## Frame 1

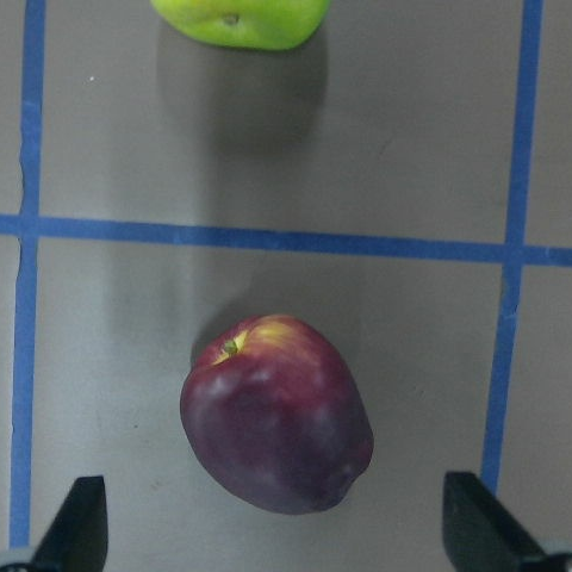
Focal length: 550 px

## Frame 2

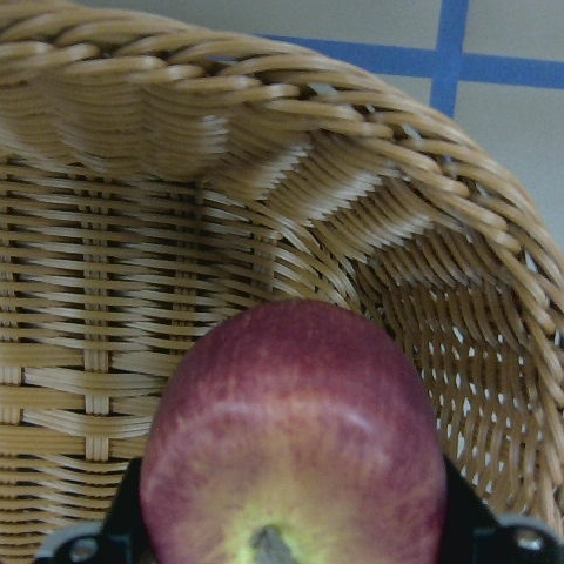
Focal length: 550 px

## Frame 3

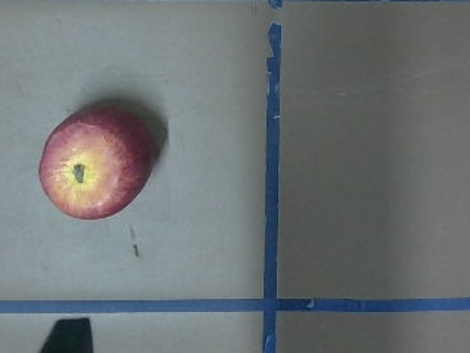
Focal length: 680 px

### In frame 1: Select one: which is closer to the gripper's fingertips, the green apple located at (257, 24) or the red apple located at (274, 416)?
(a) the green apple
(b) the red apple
b

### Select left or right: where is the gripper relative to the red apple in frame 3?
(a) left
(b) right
b

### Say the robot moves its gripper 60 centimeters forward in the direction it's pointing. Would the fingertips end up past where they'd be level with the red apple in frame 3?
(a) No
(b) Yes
b

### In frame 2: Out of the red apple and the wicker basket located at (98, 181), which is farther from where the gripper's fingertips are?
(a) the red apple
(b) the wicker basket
b

